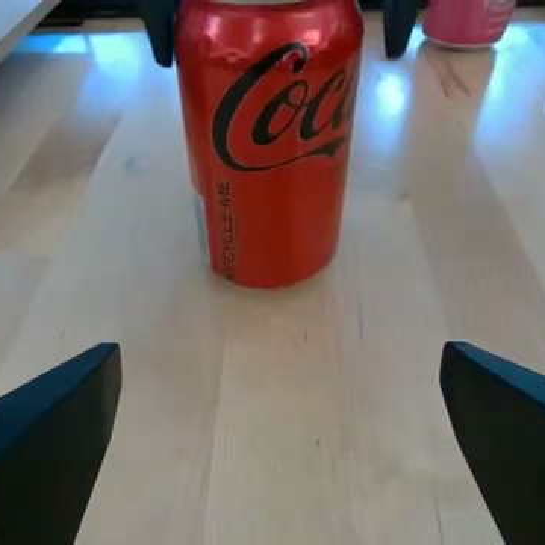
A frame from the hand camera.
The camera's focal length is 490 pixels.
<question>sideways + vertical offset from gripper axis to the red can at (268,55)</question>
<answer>Right 0.3 centimeters, up 6.9 centimeters.</answer>
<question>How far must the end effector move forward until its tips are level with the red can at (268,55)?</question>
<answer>Approximately 6.9 centimeters.</answer>
